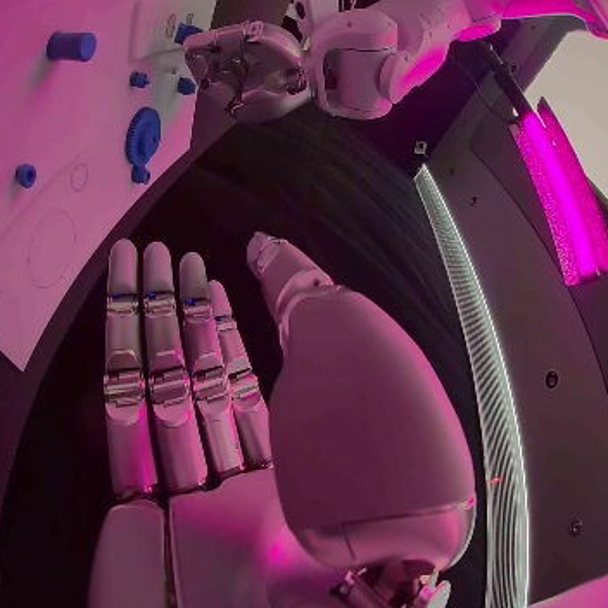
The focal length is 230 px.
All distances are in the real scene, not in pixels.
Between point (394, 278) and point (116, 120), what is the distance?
1.184 metres

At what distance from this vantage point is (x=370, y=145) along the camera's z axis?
282.9 centimetres

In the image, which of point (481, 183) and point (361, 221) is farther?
point (481, 183)

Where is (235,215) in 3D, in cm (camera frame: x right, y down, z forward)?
(-22.4, -24.2, 74.7)

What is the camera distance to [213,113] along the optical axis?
41.1 cm

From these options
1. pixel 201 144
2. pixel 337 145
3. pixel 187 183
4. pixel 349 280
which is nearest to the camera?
pixel 201 144

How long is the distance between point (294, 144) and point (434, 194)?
83.32 inches

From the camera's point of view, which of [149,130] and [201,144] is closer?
[149,130]

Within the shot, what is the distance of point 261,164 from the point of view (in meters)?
1.026

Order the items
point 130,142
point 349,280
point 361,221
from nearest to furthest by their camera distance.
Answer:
1. point 130,142
2. point 349,280
3. point 361,221

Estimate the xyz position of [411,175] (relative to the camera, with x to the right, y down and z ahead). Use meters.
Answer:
(1.730, -1.666, 3.373)

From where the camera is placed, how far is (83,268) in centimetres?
20.1

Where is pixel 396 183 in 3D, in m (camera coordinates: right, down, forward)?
(1.029, -1.077, 2.401)

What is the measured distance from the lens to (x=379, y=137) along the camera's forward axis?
3.106 m

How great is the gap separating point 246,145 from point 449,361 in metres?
1.358

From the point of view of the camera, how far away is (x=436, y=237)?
2203mm

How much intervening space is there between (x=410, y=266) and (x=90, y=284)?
147.4 cm

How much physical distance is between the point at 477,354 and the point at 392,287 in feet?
2.457

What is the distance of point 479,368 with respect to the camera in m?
1.186

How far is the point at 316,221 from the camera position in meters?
1.009

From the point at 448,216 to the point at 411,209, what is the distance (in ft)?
1.452

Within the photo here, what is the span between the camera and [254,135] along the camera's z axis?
45.93 inches

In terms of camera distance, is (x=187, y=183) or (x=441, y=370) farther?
(x=441, y=370)
